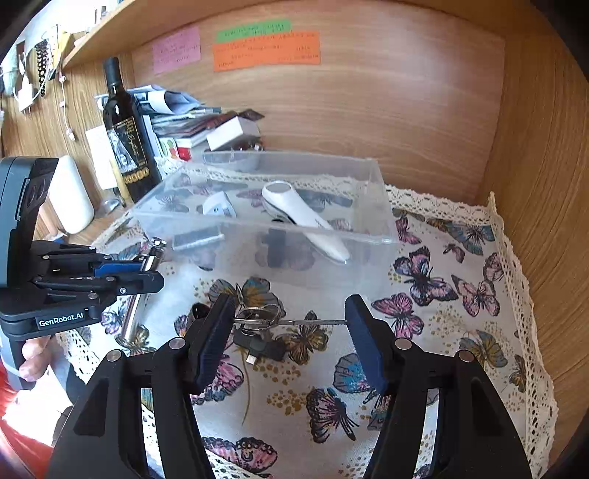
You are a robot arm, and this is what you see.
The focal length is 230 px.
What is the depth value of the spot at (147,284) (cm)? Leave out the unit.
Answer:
15.1
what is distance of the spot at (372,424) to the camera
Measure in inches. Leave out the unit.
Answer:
4.5
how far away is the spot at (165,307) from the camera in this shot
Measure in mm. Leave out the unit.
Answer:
196
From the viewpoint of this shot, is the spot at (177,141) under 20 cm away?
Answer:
No
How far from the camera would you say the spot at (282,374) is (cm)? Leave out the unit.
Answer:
15.2
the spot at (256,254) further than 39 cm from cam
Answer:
No
